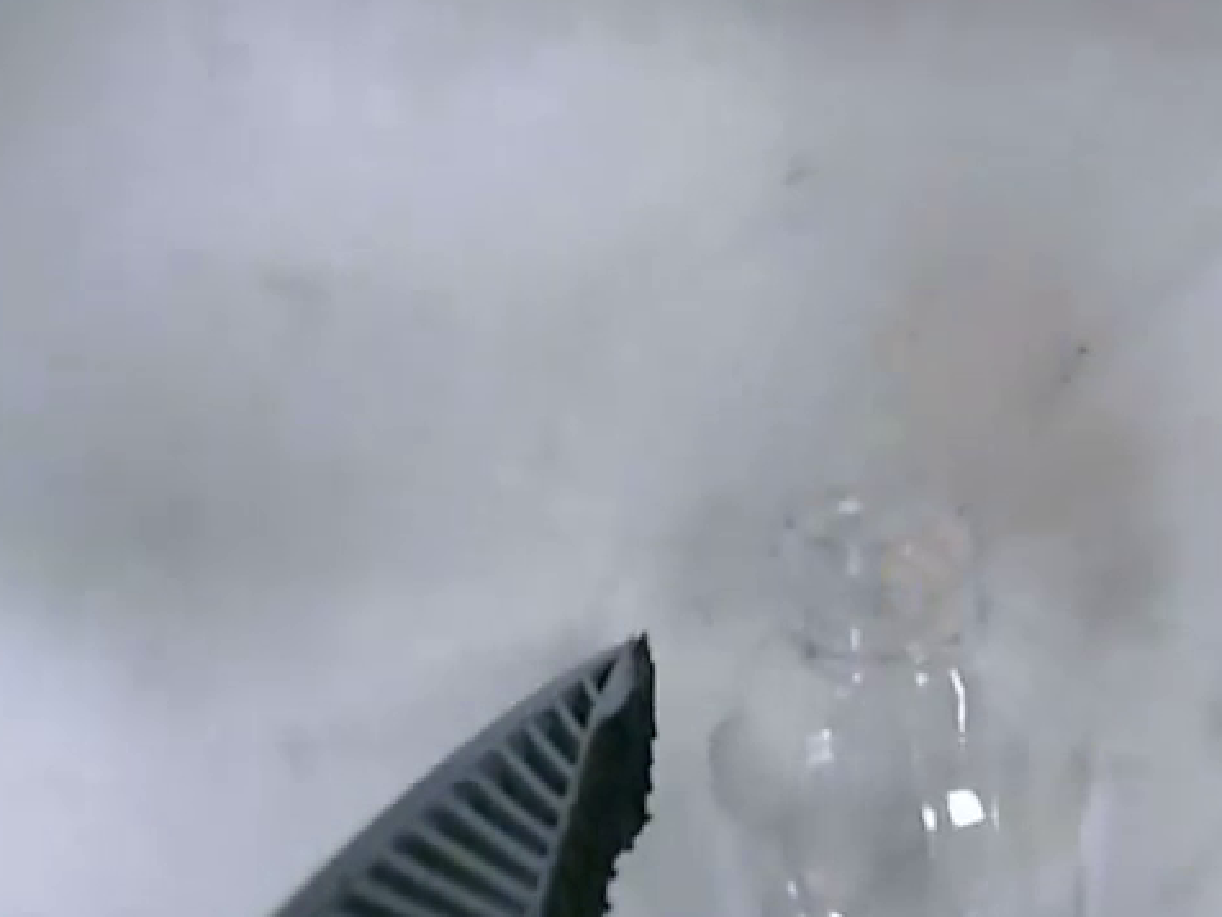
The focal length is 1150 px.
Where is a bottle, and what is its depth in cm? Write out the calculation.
Location: (858, 764)
Opposite edges: (734, 833), (1008, 792)
Apparent size = √((1008 − 734)² + (833 − 792)²) = 277 px
Actual size ≈ 3.3 cm
Distance from the camera = focal length × actual size / apparent size = 1150 × 3.3 / 277 = 13.7 cm
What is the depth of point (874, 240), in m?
0.123
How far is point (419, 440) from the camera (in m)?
0.134
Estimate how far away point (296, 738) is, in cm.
15.1
